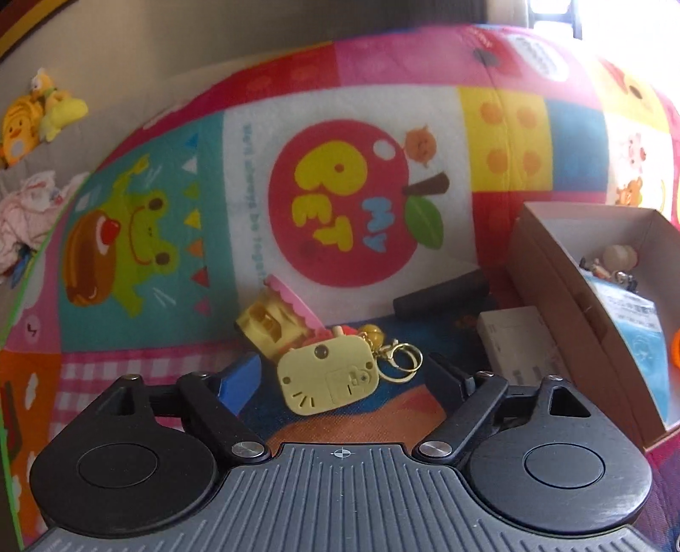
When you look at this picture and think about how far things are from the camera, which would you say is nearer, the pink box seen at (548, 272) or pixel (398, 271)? The pink box seen at (548, 272) is closer.
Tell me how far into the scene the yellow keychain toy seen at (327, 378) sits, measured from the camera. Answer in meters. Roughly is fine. About 0.17 m.
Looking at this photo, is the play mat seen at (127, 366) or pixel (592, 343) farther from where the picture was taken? It's the play mat seen at (127, 366).
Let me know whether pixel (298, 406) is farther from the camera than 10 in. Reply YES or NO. NO
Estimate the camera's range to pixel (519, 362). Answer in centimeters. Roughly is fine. About 17 cm from the camera.
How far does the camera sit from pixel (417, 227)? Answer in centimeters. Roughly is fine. I'd estimate 24 cm.
